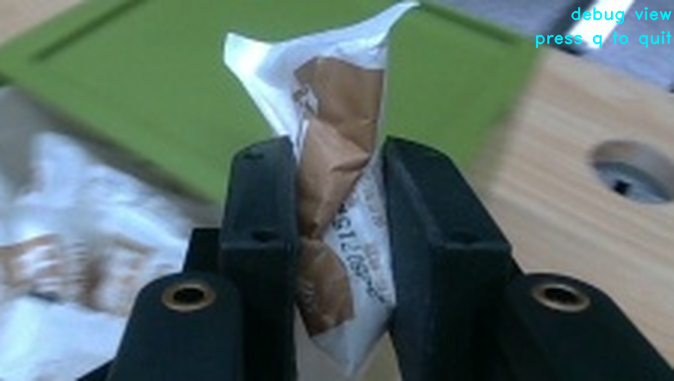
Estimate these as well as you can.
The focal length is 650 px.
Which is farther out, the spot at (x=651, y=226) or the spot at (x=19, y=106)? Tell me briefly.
The spot at (x=651, y=226), by depth.
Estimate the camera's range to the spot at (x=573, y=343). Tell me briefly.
The spot at (x=573, y=343) sits about 66 mm away.
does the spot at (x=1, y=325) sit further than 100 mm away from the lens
Yes
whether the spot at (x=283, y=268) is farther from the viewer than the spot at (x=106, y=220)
No
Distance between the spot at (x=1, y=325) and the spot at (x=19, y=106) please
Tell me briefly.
About 73 mm, straight-line.
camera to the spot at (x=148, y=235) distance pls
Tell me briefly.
It's 194 mm away.
